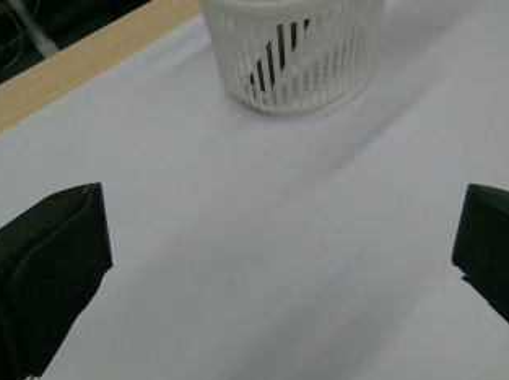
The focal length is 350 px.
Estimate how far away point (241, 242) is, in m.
0.21
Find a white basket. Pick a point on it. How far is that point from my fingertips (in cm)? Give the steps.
Where the fingertips would meet: at (289, 215), depth ≈ 11.2 cm
White basket: at (293, 44), depth ≈ 20.7 cm
Ahead = object depth - fingertip depth = 20.7 - 11.2 = 9.5 cm
Right of the fingertips ≈ 1.2 cm
Down from the fingertips ≈ -9.5 cm
Straight-line distance = √(ahead² + right² + down²) = √(9.5² + 1.2² + (-9.5)²) = 13.5 cm
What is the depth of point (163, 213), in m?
0.23
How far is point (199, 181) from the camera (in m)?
0.24
